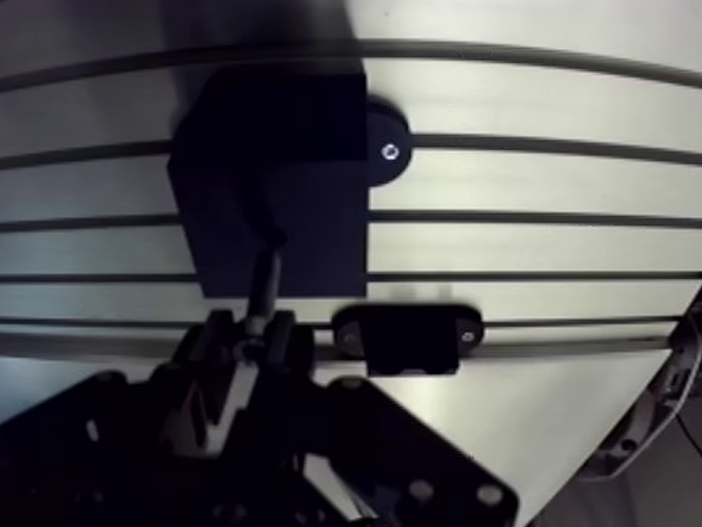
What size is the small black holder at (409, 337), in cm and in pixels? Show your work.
True span ≈ 10.2 cm
Edge pixels: (334, 339), (481, 339)
Span in pixels = 481 - 334 = 147 px
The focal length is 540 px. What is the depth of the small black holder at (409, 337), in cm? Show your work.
Depth = focal length · true span / span in pixels = 540 · 10.2 / 147 = 37.5 cm
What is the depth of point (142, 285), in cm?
34.0
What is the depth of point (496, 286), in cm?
33.9
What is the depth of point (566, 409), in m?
0.441
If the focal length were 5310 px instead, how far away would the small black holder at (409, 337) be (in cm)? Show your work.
Depth = focal length · true span / span in pixels = 5310 · 10.2 / 147 = 368.4 cm
